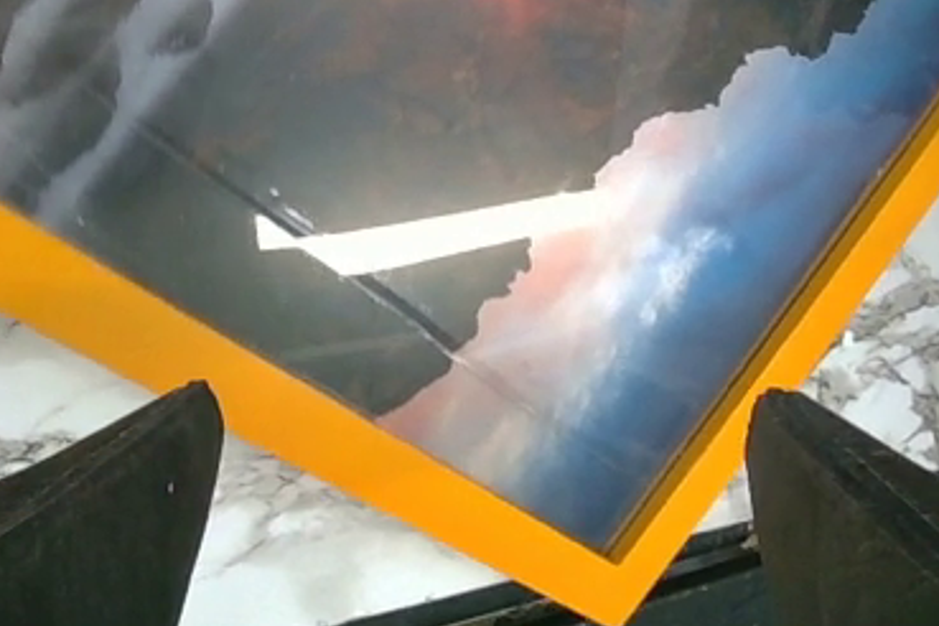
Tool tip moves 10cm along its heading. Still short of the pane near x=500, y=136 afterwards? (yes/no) yes
